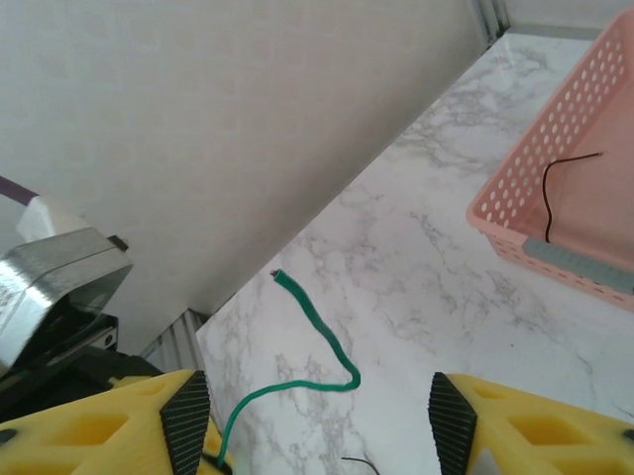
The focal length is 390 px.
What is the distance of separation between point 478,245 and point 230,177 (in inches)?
14.61

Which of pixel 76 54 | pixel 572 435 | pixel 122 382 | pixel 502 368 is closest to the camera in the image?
pixel 572 435

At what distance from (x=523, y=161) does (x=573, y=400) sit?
22.2cm

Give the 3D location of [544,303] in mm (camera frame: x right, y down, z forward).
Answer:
(214, 59, 366)

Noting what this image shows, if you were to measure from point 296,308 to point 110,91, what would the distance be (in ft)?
1.198

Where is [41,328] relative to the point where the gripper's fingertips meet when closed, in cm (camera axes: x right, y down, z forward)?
(-9.3, -0.6, 3.6)

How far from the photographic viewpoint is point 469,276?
1.395ft

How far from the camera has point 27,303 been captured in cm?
12.3

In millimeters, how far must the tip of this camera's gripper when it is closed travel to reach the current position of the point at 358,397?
358

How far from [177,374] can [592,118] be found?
0.505 metres

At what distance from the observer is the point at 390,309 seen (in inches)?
18.08

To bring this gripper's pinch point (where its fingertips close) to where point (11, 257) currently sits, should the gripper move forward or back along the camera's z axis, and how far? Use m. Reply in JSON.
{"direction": "forward", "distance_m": 0.031}

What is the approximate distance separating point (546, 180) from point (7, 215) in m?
0.627

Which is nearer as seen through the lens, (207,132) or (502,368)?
(502,368)

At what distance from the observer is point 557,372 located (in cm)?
33.0

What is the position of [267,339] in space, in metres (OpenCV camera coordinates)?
(-0.069, 0.139, 0.546)

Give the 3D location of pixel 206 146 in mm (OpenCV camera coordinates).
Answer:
(-160, -136, 564)

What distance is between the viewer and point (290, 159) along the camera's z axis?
25.05 inches

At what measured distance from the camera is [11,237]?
47.9 cm

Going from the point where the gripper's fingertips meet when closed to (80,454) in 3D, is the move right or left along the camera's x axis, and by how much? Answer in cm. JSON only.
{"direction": "left", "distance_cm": 3.6}

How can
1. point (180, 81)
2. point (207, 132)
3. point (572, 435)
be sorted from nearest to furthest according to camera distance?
point (572, 435), point (180, 81), point (207, 132)

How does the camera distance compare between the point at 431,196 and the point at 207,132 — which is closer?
the point at 431,196

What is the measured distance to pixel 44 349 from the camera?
0.150 m

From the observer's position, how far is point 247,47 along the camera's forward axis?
524 mm

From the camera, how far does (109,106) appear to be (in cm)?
48.4

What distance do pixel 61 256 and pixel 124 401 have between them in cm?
8.3

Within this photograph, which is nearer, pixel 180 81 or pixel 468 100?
pixel 180 81
